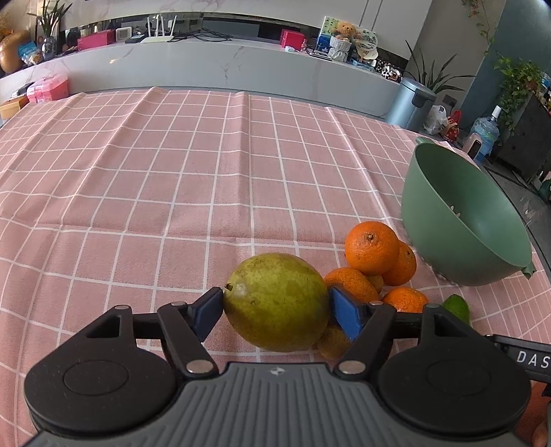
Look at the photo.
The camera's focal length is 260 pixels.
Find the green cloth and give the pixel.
This photo doesn't show any green cloth.
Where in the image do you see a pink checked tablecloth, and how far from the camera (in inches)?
(172, 171), 10 inches
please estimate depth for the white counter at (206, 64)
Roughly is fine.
approximately 52 inches
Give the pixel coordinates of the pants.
I'd need a view that shows the pants, and this one doesn't.
